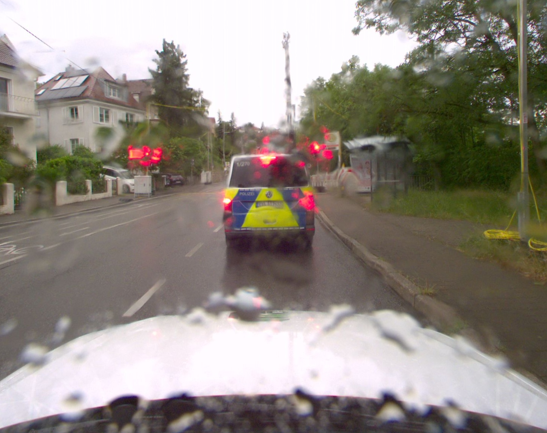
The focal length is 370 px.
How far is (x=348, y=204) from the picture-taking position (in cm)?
1504

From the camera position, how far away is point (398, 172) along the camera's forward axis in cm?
1902

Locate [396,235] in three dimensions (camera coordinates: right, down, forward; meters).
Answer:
(2.65, 0.37, 8.18)

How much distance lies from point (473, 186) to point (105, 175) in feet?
78.2

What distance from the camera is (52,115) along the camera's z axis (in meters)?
33.6

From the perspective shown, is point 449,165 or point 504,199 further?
point 449,165

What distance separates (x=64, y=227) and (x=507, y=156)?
57.3 ft

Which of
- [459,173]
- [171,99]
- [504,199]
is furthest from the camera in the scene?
[171,99]

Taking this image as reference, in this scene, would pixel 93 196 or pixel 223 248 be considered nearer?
pixel 223 248

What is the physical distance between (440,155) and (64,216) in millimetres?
16722

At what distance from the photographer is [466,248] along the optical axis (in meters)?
6.27

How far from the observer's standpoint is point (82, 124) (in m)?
32.7

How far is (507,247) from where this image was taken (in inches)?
213

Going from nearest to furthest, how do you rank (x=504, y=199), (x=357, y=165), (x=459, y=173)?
(x=504, y=199) < (x=459, y=173) < (x=357, y=165)

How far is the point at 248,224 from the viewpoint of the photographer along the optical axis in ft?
23.5

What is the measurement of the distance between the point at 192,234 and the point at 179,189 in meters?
24.2

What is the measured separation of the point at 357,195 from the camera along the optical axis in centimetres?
1992

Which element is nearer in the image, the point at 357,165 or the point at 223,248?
the point at 223,248

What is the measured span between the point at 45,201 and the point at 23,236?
30.7ft

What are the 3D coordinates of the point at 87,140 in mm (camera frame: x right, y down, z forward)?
(-17541, -7083, 32835)

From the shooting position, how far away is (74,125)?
3294 centimetres

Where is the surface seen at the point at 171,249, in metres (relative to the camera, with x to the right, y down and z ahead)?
(-2.12, 0.65, 7.54)

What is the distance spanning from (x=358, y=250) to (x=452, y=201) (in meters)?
7.10
